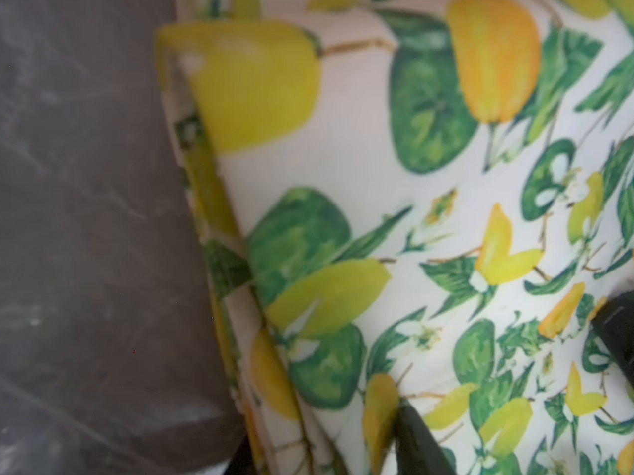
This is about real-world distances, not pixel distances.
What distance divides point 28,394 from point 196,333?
0.111ft

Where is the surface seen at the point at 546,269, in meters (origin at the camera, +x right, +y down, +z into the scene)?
(0.081, 0.011, 0.112)

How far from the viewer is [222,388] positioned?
0.092 meters

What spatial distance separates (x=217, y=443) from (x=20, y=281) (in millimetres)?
60

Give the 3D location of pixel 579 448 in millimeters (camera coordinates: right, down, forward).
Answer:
(129, 97, 156)

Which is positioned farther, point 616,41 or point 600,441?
point 600,441

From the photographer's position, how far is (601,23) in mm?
65

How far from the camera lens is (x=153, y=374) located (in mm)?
84

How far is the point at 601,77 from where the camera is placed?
0.238ft

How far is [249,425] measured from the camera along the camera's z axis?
0.076m

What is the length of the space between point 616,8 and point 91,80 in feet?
0.362

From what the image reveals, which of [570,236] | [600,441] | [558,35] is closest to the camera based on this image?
[558,35]

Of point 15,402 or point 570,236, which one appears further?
point 570,236

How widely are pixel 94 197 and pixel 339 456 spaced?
0.077 m

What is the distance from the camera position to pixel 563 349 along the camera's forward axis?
13.7 centimetres

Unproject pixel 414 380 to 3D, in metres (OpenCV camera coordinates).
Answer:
(0.030, 0.041, 0.100)

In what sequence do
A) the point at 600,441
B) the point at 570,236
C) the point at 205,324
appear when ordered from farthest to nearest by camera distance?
the point at 600,441, the point at 570,236, the point at 205,324

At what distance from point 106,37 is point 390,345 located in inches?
3.60

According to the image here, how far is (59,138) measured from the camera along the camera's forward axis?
7.0 cm

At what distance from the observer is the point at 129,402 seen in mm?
83

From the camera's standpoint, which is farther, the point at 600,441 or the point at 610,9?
the point at 600,441

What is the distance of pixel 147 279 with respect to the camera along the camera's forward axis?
0.080 meters

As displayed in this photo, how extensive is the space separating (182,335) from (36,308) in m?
0.029
